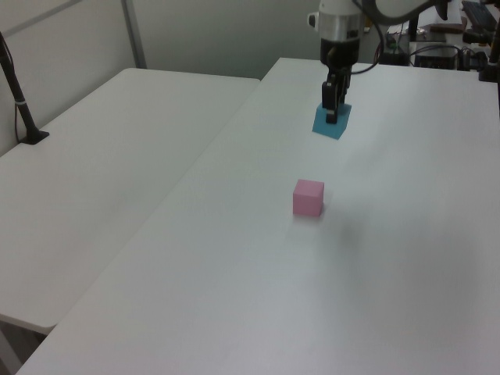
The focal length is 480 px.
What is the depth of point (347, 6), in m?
0.860
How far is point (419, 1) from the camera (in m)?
0.753
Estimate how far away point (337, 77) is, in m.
0.942
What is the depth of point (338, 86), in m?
0.963
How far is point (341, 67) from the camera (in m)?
0.932
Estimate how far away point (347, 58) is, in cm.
92.3
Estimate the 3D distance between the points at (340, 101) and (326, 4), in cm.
23.2
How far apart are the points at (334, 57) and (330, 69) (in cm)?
2.7
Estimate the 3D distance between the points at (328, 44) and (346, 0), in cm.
9.1
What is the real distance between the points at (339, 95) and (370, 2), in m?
0.228
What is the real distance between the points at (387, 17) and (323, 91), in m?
0.203
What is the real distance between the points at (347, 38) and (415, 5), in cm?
15.7
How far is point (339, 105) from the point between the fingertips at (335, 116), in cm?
3.0
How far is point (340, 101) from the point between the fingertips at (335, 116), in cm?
3.5
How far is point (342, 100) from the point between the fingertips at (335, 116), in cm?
3.8
